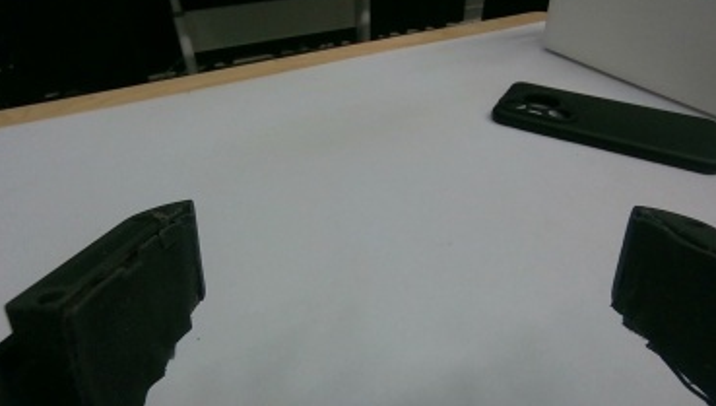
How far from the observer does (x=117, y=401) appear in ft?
0.213

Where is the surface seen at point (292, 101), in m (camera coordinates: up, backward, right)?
(0.090, -0.377, -0.058)

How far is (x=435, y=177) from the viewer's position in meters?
0.281

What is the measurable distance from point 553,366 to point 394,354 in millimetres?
66

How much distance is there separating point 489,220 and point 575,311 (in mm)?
70

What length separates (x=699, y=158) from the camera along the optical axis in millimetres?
281

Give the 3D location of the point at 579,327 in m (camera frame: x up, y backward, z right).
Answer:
(-0.056, -0.187, 0.100)

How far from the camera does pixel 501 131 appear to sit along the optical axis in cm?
33.0

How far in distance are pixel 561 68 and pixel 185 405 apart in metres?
0.447

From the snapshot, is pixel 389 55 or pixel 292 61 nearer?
pixel 389 55

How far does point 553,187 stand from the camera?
0.271m

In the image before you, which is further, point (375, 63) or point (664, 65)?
point (375, 63)

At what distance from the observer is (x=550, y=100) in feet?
1.166

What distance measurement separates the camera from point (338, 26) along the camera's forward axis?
1.835 metres

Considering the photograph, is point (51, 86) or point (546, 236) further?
point (51, 86)

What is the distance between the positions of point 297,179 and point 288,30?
1.633 meters

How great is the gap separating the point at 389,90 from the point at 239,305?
0.263 metres

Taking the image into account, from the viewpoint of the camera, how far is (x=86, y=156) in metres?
0.308

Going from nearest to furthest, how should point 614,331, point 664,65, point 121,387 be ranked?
point 121,387, point 614,331, point 664,65

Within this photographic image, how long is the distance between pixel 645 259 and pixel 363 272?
0.491 ft

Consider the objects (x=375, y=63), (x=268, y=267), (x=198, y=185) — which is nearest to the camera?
(x=268, y=267)

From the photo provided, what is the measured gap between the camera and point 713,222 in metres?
0.243

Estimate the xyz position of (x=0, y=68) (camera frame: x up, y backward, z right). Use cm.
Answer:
(45.5, -145.5, -121.1)
